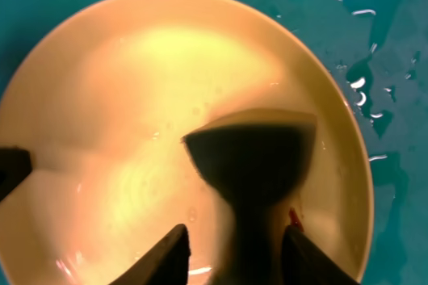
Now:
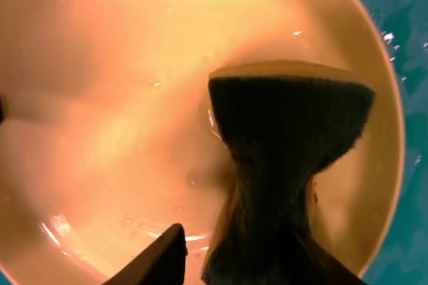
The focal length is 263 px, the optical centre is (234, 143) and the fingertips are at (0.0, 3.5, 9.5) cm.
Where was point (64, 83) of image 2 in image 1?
[81, 138]
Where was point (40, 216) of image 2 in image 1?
[59, 256]
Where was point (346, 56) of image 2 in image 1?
[315, 101]
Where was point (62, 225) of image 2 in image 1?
[78, 264]
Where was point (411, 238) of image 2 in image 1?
[399, 273]
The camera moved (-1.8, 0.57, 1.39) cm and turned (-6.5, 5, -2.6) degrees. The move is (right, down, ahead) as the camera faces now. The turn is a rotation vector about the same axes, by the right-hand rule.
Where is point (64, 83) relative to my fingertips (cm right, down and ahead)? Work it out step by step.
In image 1: (81, 138)
Lens distortion: small
With the camera's turn undone = (81, 138) rotated by (6.5, -5, 2.6) degrees = (48, 99)
Disparity in x = 48 - 64 = -16 px
Pixels from centre = 48 - 234 = -186 px
Depth = (focal length * move right - pixels from centre * move ahead) / disparity = (263 * (-1.8) - (-186) * 1.39) / (-16) = (-473.4 - (-258.54)) / (-16) = -214.86 / (-16) = 13.4 cm
Right of the camera = (x - centre x) * depth / focal length = (64 - 234) * 13.4 / 263 = -8.7 cm
Down from the camera = (y - centre y) * depth / focal length = (83 - 143) * 13.4 / 263 = -3.1 cm
Offset = (right, down, depth) - fingertips = (-8.7, -3.1, 13.4) - (0.0, 3.5, 9.5) = (-8.7, -6.6, 3.9) cm
Between the fingers? no
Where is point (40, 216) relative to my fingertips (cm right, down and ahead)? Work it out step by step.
In image 1: (59, 256)
Lens distortion: small
With the camera's turn undone = (59, 256) rotated by (6.5, -5, 2.6) degrees = (27, 220)
Disparity in x = 27 - 40 = -13 px
Pixels from centre = 27 - 234 = -207 px
Depth = (focal length * move right - pixels from centre * move ahead) / disparity = (263 * (-1.8) - (-207) * 1.39) / (-13) = (-473.4 - (-287.73)) / (-13) = -185.67 / (-13) = 14.3 cm
Right of the camera = (x - centre x) * depth / focal length = (40 - 234) * 14.3 / 263 = -10.5 cm
Down from the camera = (y - centre y) * depth / focal length = (216 - 143) * 14.3 / 263 = 4.0 cm
Offset = (right, down, depth) - fingertips = (-10.5, 4.0, 14.3) - (0.0, 3.5, 9.5) = (-10.5, 0.5, 4.8) cm
Between the fingers? no
